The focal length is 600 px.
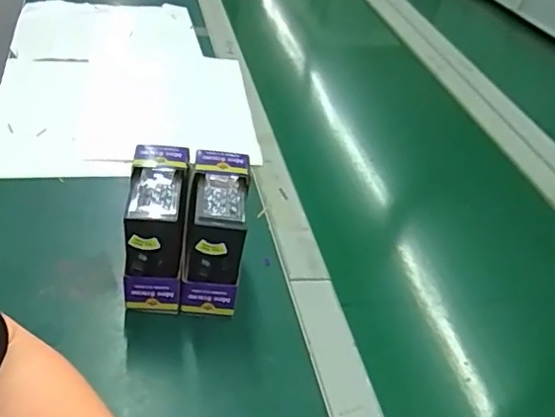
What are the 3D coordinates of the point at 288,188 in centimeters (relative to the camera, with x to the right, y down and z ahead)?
(1.1, -2.1, 65.0)

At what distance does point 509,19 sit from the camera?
1.226 metres

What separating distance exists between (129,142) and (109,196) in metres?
0.453

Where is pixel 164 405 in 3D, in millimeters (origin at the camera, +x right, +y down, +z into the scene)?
(-82, 142, 419)

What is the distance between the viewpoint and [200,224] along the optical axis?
1.453 feet

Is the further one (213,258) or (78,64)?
(78,64)

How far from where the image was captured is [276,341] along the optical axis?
1.597 ft

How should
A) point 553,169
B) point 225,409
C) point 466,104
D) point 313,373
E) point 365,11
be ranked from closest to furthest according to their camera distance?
point 225,409 → point 313,373 → point 553,169 → point 466,104 → point 365,11

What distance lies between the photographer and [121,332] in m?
0.465

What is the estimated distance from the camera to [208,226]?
44.2 centimetres

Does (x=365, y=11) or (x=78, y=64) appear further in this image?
(x=365, y=11)

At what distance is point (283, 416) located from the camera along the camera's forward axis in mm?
430

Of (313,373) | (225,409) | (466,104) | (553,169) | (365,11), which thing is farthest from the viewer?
(365,11)

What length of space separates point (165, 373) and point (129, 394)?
33 millimetres

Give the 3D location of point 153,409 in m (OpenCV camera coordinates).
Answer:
(-0.089, 0.144, 0.414)

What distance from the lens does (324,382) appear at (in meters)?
0.463

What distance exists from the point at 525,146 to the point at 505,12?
0.547 meters

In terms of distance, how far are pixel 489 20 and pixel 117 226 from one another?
0.980 meters

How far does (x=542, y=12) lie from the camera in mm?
1209

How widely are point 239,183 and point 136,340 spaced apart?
15.2 centimetres

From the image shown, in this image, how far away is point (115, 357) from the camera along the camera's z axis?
0.445 m

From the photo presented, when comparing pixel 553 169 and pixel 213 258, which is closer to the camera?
pixel 213 258

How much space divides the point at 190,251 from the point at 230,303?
60 millimetres
